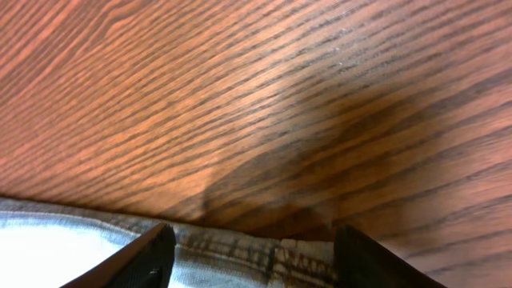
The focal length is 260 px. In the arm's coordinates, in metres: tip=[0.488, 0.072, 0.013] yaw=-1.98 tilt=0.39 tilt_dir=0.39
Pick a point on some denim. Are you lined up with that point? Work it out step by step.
Denim: at (226, 258)
Where the gripper would land: (265, 216)
Error right in the picture ~ -0.013 m
Error up in the picture ~ -0.017 m
Picture right, in the arm's axes = (cos(yaw), sin(yaw)) = (cos(-1.98), sin(-1.98)) = (-0.398, -0.917)
Picture up, in the arm's axes = (-sin(yaw), cos(yaw)) = (0.917, -0.398)
Move = error right * picture right + error up * picture up = -0.013 * (-0.398, -0.917) + (-0.017) * (0.917, -0.398) = (-0.010, 0.019) m
Target = tip + move = (0.488, 0.072) + (-0.010, 0.019) = (0.478, 0.091) m
Distance to move = sqrt((-0.010)**2 + 0.019**2) = 0.021 m
Lined up (within 0.02 m)? 0.021 >= 0.02, so no
